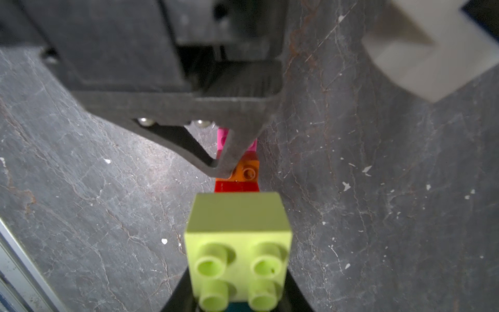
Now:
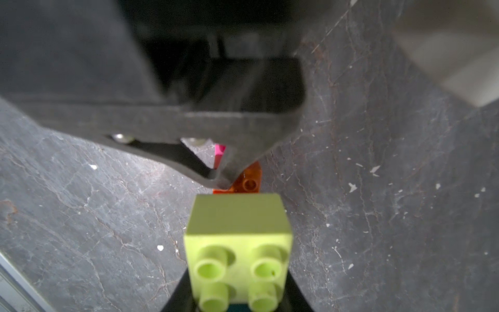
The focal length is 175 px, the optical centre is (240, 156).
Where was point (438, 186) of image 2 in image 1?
[428, 186]
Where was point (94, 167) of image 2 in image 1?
[108, 161]
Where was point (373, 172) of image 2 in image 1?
[365, 172]
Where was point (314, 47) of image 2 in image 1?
[307, 57]
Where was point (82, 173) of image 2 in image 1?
[97, 166]
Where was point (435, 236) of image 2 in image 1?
[429, 237]
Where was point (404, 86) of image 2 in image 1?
[390, 92]
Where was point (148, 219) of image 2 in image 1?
[154, 213]
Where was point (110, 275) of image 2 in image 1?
[115, 267]
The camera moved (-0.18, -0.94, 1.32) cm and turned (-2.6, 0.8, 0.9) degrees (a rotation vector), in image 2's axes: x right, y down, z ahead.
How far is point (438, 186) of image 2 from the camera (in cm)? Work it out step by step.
Match in image 1: (428, 186)
Lens distortion: small
Without the rotation = (428, 186) rotated by (2.6, -0.8, -0.9) degrees = (422, 175)
Shift in x = 422 - 438 = -16 px
Pixels from centre = 422 - 240 = 182 px
Depth = (focal length * move right - pixels from centre * move ahead) / shift = (175 * (-0.18) - 182 * 1.32) / (-16) = (-31.5 - 240.24) / (-16) = -271.74 / (-16) = 17.0 cm
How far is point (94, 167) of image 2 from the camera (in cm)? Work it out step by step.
Match in image 1: (108, 161)
Lens distortion: small
Without the rotation = (108, 161) rotated by (2.6, -0.8, -0.9) degrees = (104, 155)
Shift in y = 155 - 167 = -12 px
Pixels from centre = 155 - 156 = -1 px
Depth = (focal length * move down - pixels from centre * move ahead) / shift = (175 * (-0.94) - (-1) * 1.32) / (-12) = (-164.5 - (-1.32)) / (-12) = -163.18 / (-12) = 13.6 cm
